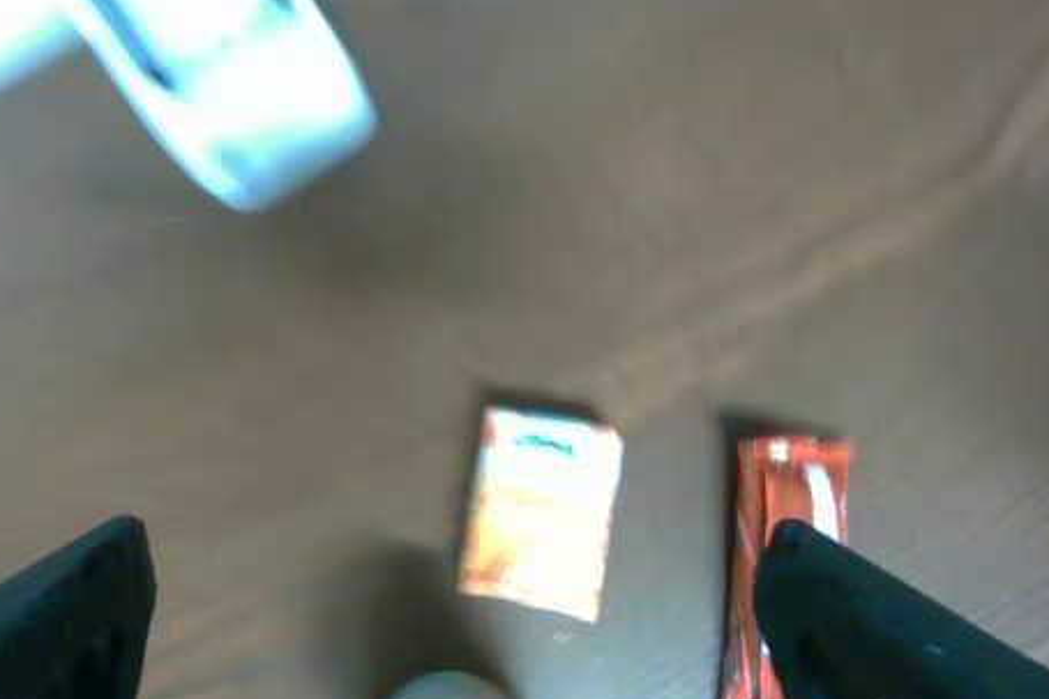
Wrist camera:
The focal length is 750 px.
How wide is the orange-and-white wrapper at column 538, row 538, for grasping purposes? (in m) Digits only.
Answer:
0.053
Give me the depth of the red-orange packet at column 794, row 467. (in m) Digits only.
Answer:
0.290
